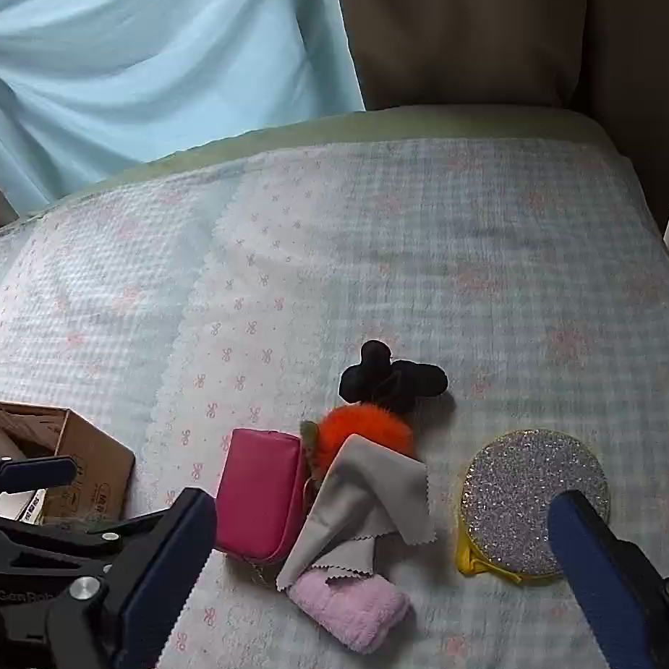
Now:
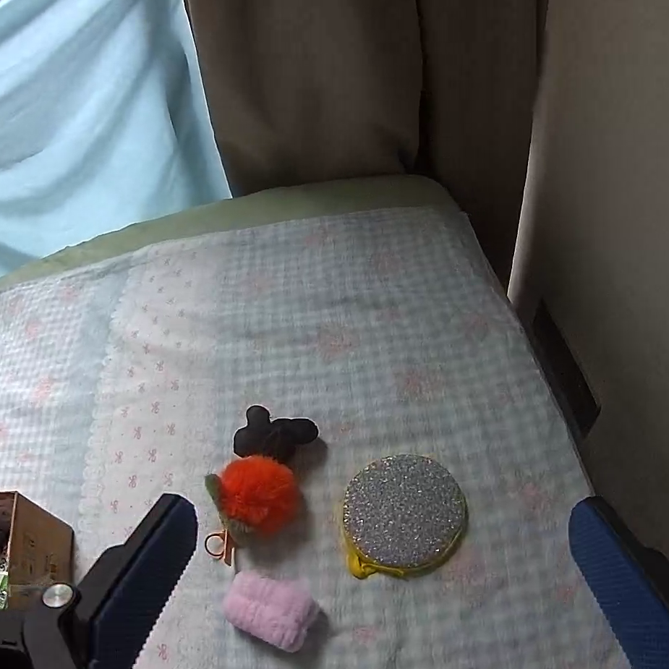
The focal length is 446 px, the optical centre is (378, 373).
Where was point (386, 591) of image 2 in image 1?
[494, 598]
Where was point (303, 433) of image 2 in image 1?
[427, 383]
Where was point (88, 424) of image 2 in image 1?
[172, 338]
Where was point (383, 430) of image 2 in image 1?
[526, 395]
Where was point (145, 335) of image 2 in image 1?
[251, 245]
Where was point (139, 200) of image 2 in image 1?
[261, 110]
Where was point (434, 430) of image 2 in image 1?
[585, 405]
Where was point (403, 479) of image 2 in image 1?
[543, 461]
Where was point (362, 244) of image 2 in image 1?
[515, 173]
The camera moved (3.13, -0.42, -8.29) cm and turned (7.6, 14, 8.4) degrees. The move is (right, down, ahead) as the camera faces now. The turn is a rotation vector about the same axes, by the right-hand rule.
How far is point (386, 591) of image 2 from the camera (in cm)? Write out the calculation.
In image 1: (494, 598)
Lens distortion: too large to triangulate
Estimated depth ≈ 34.2 cm
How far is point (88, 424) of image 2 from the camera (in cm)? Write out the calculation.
In image 1: (172, 338)
Lens distortion: too large to triangulate
Estimated depth ≈ 46.9 cm
